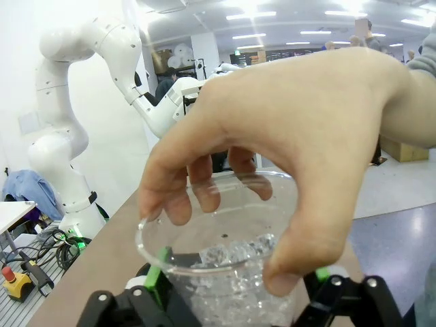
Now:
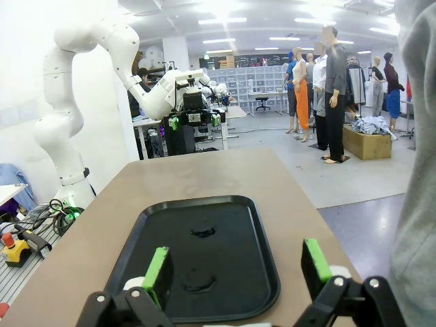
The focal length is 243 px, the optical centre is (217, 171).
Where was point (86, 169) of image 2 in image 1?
[92, 193]
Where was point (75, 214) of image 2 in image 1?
[81, 246]
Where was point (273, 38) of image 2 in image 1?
[304, 32]
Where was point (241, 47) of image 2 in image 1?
[272, 42]
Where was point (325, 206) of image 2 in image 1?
[362, 216]
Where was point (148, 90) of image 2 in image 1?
[155, 104]
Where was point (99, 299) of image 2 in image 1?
on the gripper
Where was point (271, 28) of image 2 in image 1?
[301, 22]
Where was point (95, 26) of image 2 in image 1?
[86, 29]
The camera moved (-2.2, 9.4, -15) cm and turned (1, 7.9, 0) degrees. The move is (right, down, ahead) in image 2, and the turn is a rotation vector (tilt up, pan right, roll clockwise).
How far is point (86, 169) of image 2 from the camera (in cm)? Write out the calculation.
In image 1: (92, 193)
Lens distortion: too large to triangulate
Estimated depth: about 82.1 cm
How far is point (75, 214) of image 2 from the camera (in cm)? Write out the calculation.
In image 1: (81, 246)
Lens distortion: too large to triangulate
Estimated depth: about 74.3 cm
